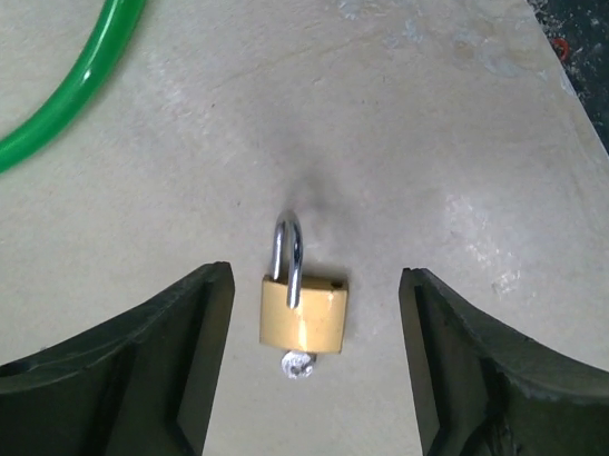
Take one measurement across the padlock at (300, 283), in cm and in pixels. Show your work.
True span: about 3.5 cm
Edge pixels: (263, 279), (346, 288)
Apparent span = sqrt((346 - 263)^2 + (288 - 279)^2) = 83 px
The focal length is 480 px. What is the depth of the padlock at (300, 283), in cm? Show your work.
Depth = focal length * true span / apparent span = 480 * 3.5 / 83 = 20.2 cm
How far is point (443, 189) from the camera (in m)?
0.193
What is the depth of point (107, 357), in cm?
7.6
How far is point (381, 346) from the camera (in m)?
0.220
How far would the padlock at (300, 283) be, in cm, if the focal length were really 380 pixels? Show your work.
Depth = focal length * true span / apparent span = 380 * 3.5 / 83 = 16.0 cm
